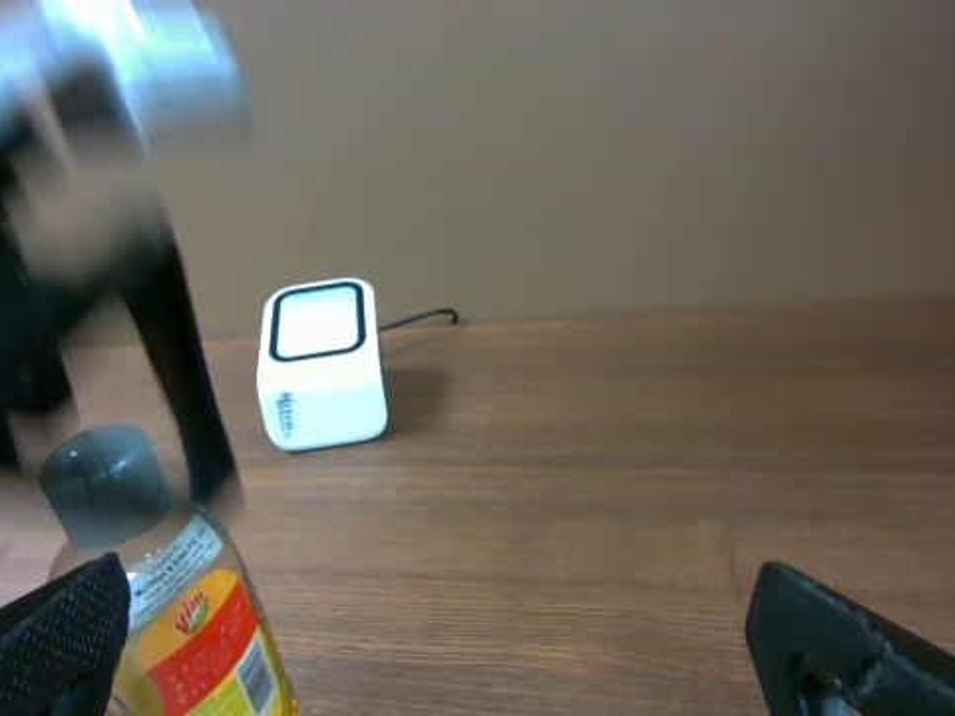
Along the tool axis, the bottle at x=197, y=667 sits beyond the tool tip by 2.7 in.
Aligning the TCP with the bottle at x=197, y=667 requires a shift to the left.
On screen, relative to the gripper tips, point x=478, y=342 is higher.
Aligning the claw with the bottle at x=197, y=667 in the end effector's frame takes 2.9 in left and 3.9 in down.
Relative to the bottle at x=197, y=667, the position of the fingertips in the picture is higher.
